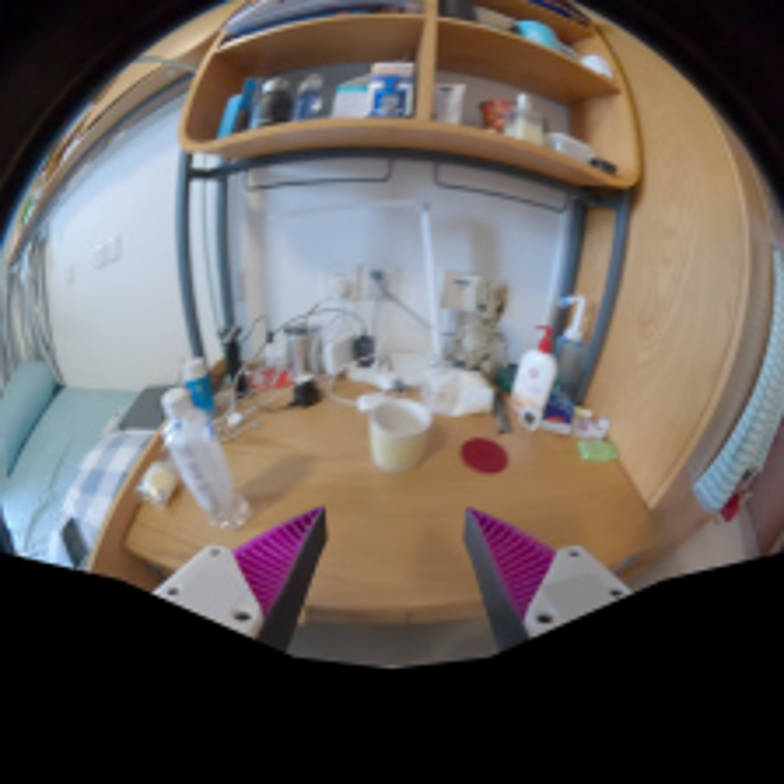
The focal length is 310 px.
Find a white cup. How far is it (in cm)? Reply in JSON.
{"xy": [397, 446], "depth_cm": 43.1}
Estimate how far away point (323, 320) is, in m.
0.723
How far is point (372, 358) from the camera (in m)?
0.667
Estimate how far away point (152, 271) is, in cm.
62.0
